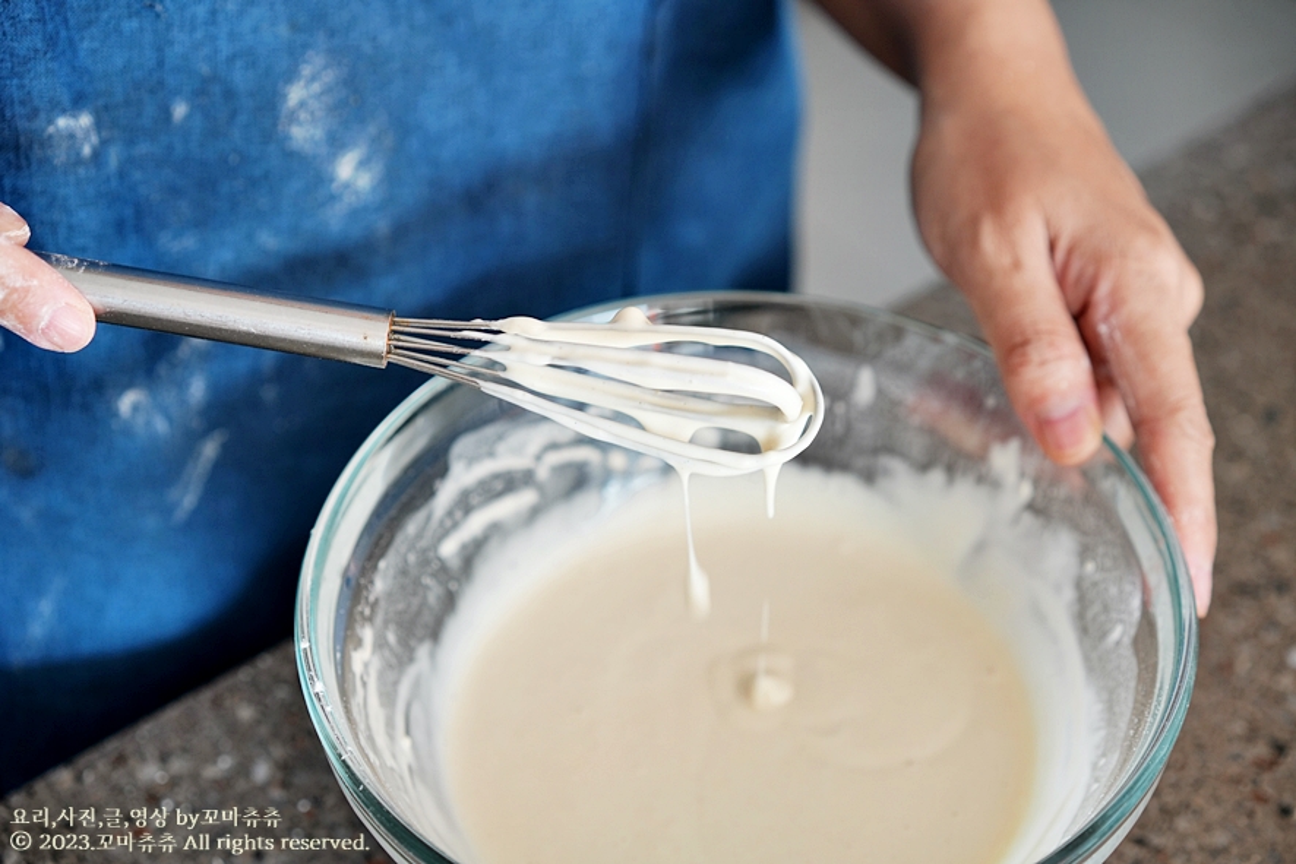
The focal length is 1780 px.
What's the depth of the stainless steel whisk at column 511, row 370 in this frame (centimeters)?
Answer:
45.2 cm
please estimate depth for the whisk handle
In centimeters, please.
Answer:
41.2 cm
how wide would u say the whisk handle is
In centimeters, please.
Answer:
1.2 cm
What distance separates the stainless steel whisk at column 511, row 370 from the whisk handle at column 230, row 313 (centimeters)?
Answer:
7.5 cm
